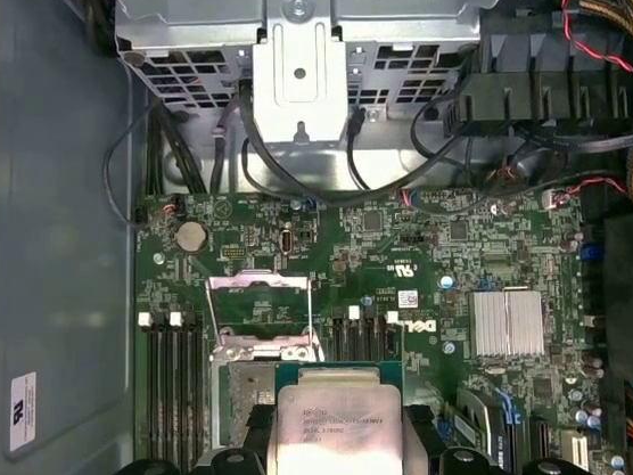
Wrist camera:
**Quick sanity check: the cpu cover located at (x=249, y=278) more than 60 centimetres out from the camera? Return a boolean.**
False

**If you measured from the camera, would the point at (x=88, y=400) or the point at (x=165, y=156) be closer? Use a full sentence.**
Measured from the camera, the closer of the point at (x=88, y=400) and the point at (x=165, y=156) is the point at (x=88, y=400).

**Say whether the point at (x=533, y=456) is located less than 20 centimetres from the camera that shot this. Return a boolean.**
False

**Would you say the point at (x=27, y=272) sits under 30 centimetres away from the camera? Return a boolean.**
True

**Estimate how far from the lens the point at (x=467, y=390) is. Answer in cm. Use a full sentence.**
The point at (x=467, y=390) sits 26.1 centimetres from the camera.

